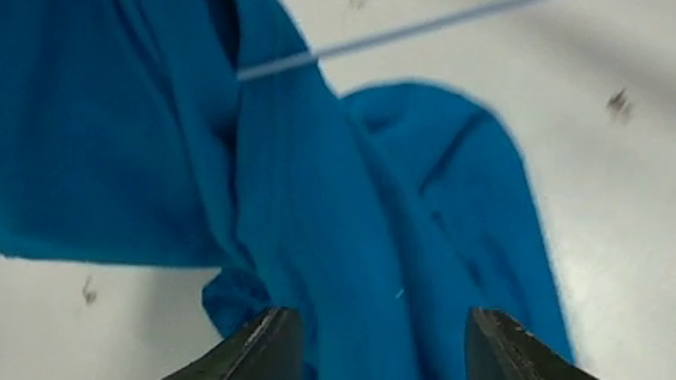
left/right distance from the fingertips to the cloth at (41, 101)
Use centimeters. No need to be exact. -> 11 centimeters to the left
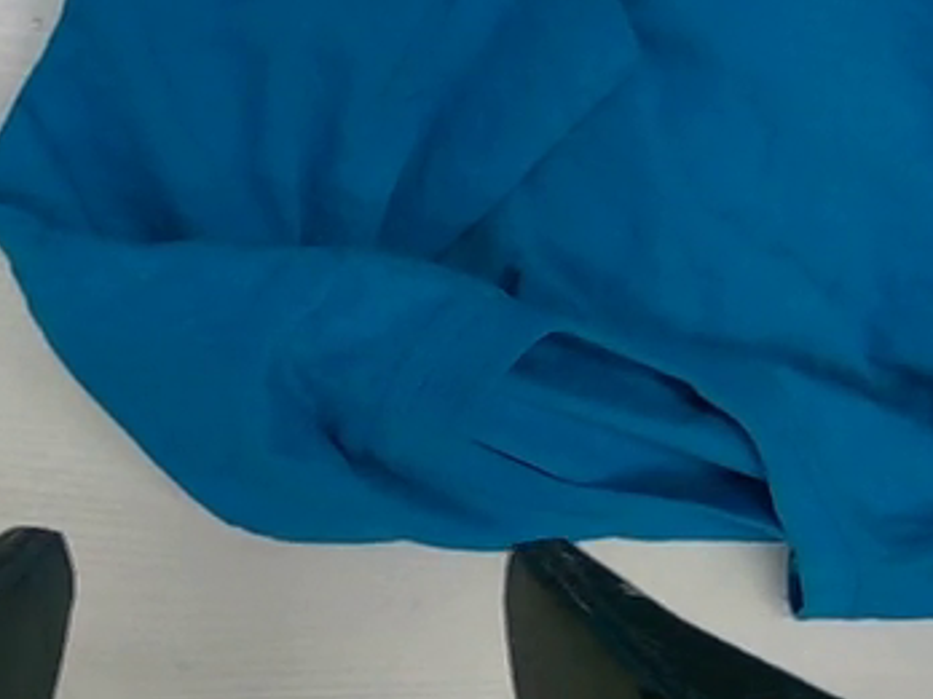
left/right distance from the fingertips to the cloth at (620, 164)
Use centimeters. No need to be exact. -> 8 centimeters to the right
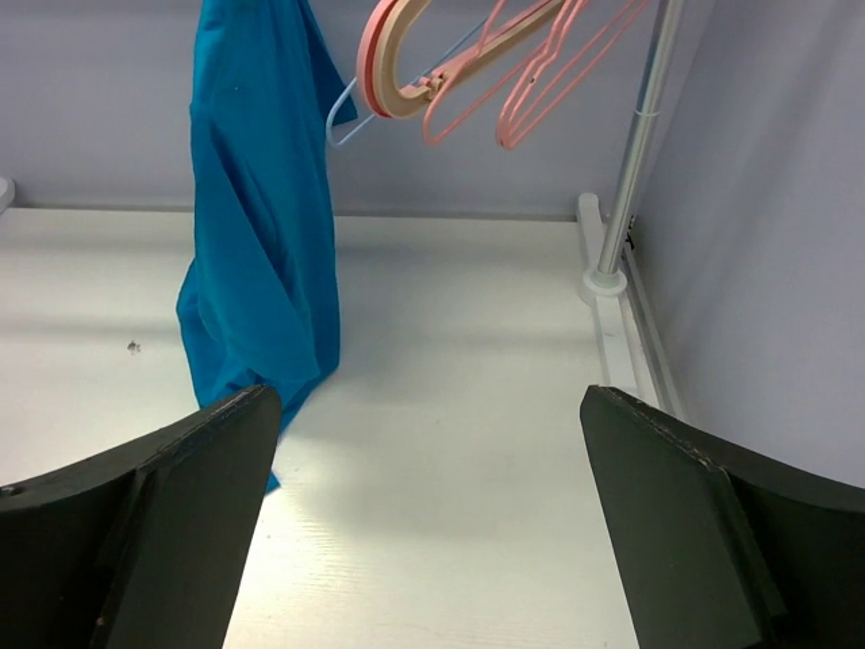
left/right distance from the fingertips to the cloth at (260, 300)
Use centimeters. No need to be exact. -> 13 centimeters to the left
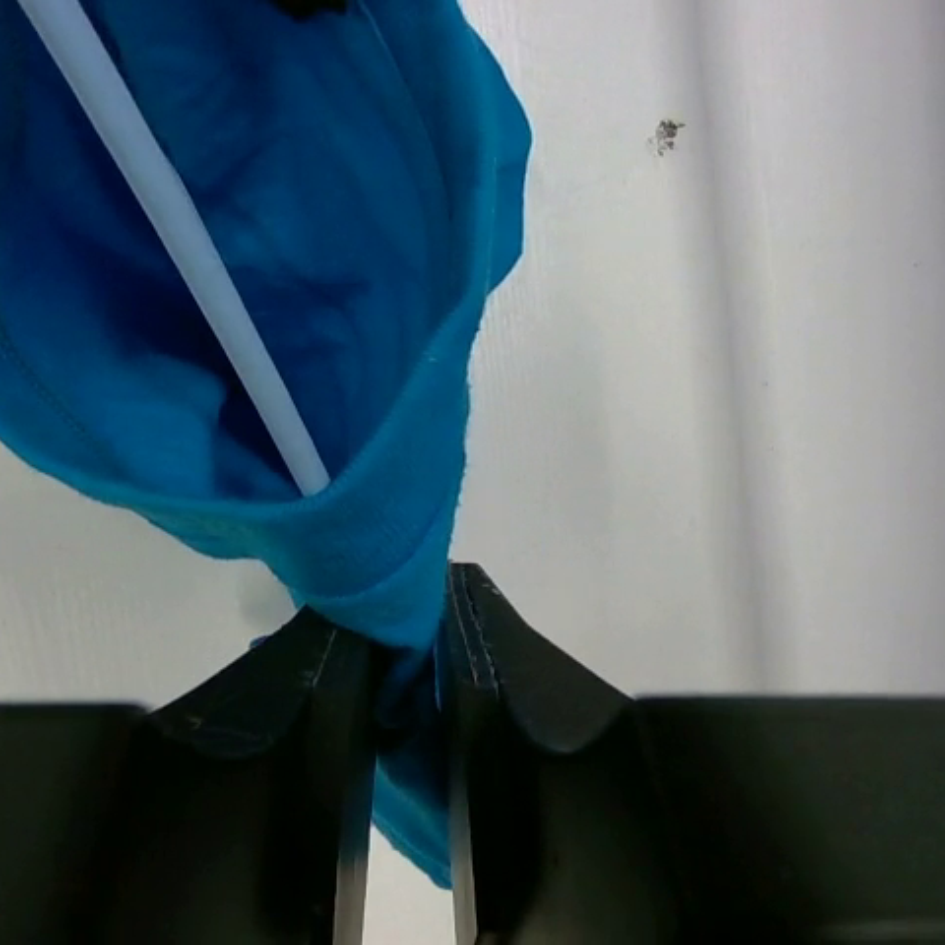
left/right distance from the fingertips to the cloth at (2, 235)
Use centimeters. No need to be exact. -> 8 centimeters to the left
